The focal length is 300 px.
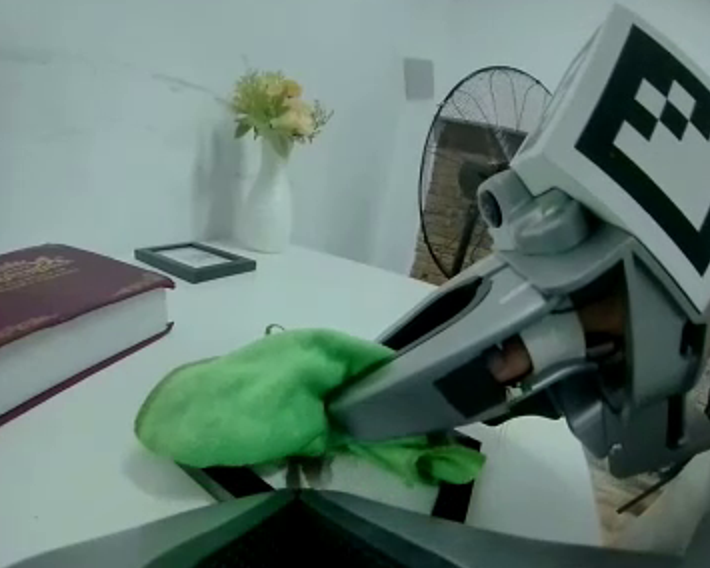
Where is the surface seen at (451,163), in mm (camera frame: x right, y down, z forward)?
(575, -722, 1815)

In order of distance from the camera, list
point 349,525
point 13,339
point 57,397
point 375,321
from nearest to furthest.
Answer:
1. point 349,525
2. point 13,339
3. point 57,397
4. point 375,321

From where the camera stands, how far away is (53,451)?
3.30 inches

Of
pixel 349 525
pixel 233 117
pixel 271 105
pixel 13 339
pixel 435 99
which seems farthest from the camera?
pixel 435 99

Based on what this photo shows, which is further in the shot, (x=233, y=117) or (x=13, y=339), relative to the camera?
(x=233, y=117)

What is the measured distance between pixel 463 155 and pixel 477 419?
1944mm

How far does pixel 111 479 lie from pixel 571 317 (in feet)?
0.621

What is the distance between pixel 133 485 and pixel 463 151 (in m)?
2.017

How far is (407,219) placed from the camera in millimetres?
1969

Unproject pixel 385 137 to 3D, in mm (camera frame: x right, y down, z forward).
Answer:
(155, -695, 1434)

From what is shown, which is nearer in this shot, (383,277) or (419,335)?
(419,335)

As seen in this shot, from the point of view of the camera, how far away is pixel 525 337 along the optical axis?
9.3 cm

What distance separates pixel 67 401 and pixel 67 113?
0.385 m

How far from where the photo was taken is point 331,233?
1131 mm

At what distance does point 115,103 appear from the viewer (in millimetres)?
326

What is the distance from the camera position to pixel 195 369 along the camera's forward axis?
109mm

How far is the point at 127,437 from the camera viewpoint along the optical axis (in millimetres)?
110

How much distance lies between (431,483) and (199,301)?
0.267 meters

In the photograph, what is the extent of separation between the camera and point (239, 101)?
0.430 m

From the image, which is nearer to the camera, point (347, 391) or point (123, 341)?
point (347, 391)

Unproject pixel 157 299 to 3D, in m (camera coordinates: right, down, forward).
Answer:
(-0.147, 0.006, 0.196)

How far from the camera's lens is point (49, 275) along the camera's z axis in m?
0.171

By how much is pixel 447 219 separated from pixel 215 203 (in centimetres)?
160.1
